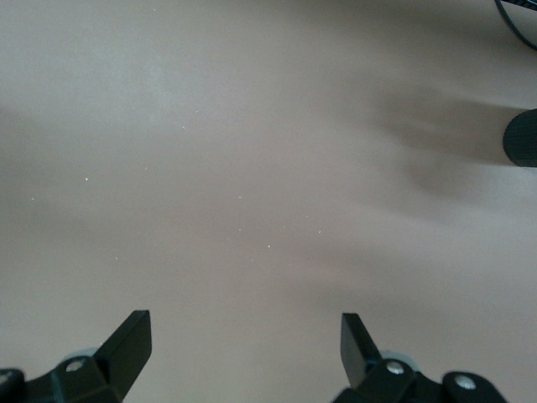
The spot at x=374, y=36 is zero centimetres above the tabletop.
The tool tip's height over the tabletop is forty centimetres.
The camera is fifty-five centimetres above the tabletop.
